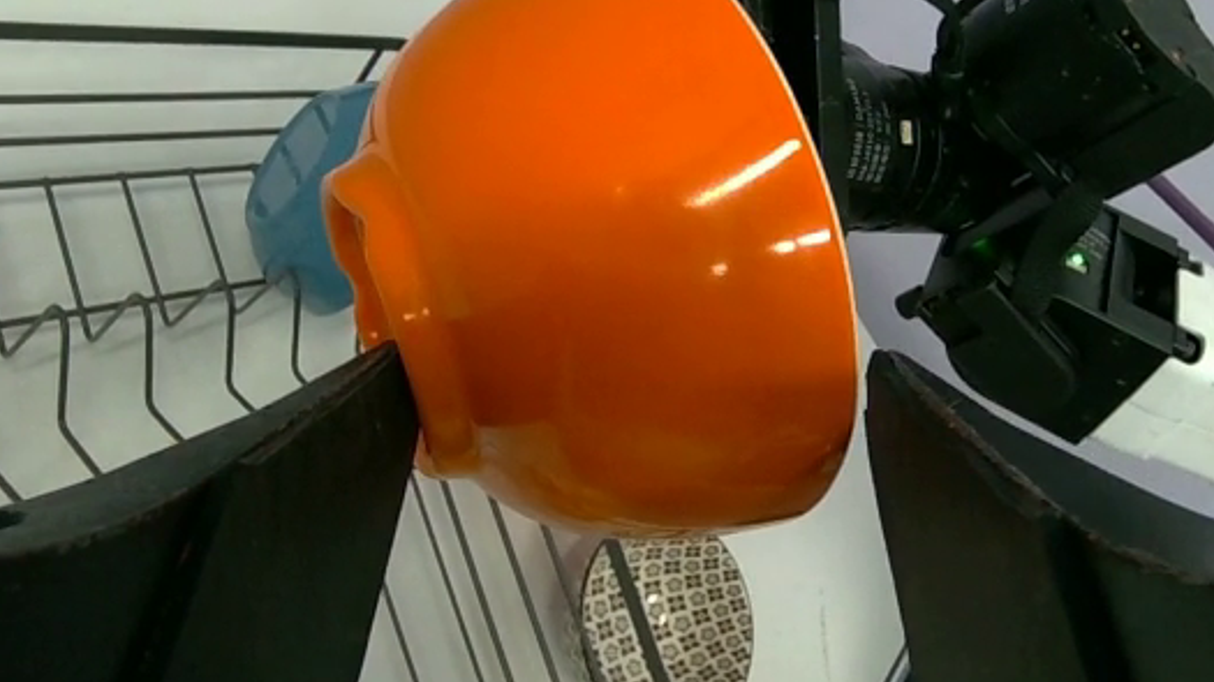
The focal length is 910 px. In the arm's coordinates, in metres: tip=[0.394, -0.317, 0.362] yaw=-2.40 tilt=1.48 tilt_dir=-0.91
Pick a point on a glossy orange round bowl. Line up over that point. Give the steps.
Glossy orange round bowl: at (616, 230)
Where the gripper would land: (148, 635)
Offset right in the picture: about -0.025 m (measured in the arm's xy plane; from this camera angle, the point appears right of the landing spot)
Offset up in the picture: about 0.002 m
Picture right, in the arm's axes = (cos(yaw), sin(yaw)) = (cos(-2.40), sin(-2.40)) = (-0.737, -0.675)
Picture up, in the arm's axes = (-sin(yaw), cos(yaw)) = (0.675, -0.737)
Move = offset right * picture right + offset up * picture up = -0.025 * (-0.737, -0.675) + 0.002 * (0.675, -0.737) = (0.020, 0.015) m
Target = tip + move = (0.394, -0.317) + (0.020, 0.015) = (0.414, -0.302) m
Length of the move = sqrt(0.020^2 + 0.015^2) = 0.025 m
Lined up to begin with (within 0.02 m)? 0.025 >= 0.02, so no
